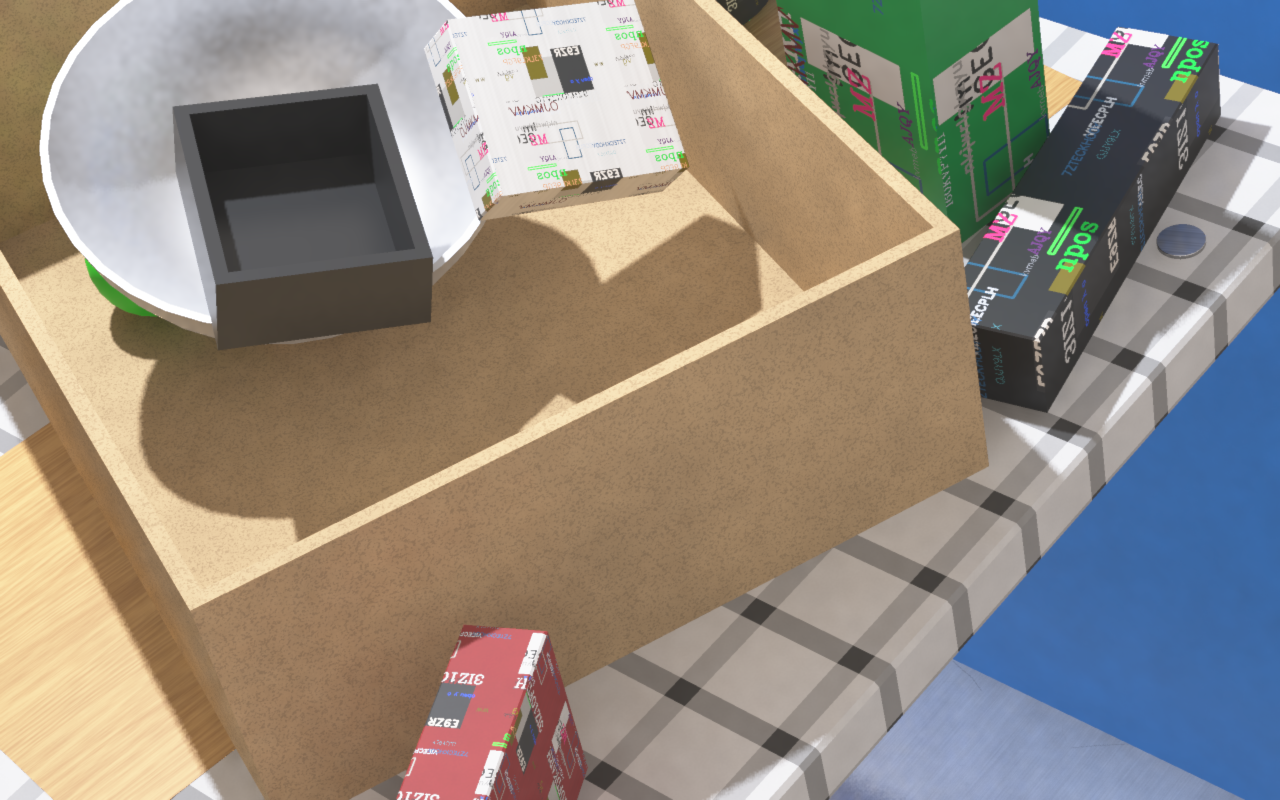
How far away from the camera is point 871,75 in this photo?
1.136m

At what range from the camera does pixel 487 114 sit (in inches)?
43.41

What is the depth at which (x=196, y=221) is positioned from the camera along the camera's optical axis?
107.9 cm

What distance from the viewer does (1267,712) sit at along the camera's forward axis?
1941mm

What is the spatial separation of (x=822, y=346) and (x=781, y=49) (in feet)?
1.073

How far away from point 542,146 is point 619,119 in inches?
1.50

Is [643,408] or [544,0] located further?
[544,0]

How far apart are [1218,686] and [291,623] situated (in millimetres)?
1146

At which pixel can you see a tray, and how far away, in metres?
(301, 216), 1.118 metres

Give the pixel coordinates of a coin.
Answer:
(1181, 241)

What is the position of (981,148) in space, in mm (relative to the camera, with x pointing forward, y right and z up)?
(1148, 140, 103)

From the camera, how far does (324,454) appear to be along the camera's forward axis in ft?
3.740

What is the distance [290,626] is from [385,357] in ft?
0.813

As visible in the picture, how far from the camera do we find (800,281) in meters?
1.159

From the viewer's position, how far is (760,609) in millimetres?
1042

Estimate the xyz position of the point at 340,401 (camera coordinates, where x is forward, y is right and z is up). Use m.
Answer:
(1.162, -0.124, -0.001)

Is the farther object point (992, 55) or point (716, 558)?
point (992, 55)

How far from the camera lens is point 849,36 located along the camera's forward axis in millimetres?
1131
